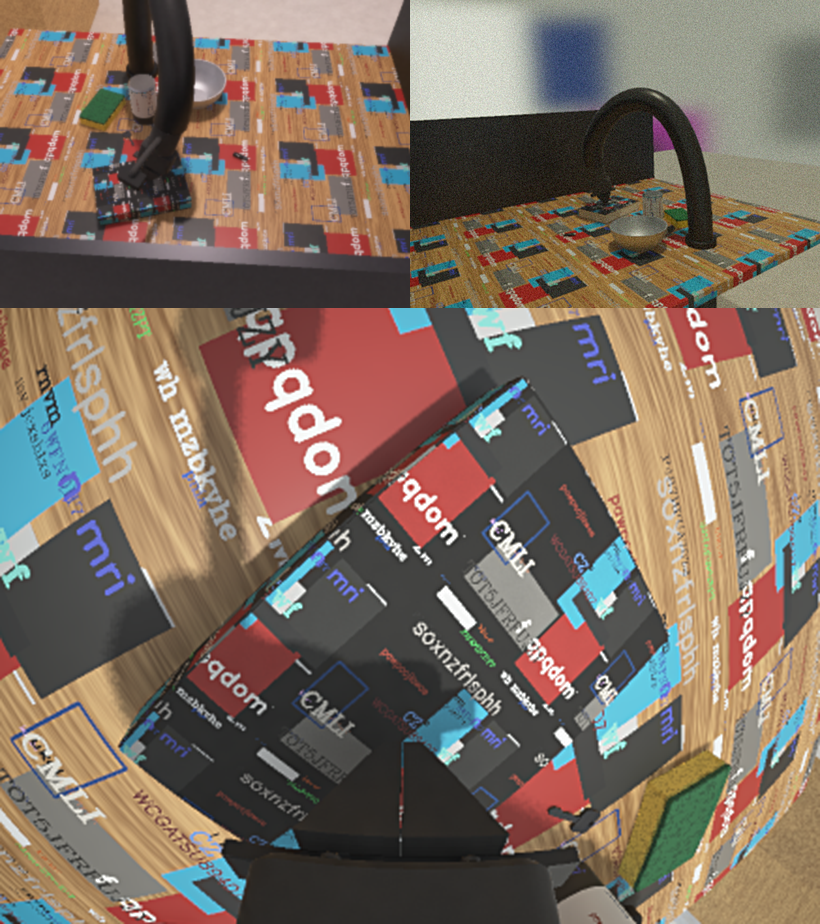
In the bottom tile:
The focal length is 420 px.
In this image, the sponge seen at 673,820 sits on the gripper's right.
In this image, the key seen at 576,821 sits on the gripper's right.
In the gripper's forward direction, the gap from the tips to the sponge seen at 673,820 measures 3 cm.
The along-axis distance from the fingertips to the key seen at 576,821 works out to 4 cm.
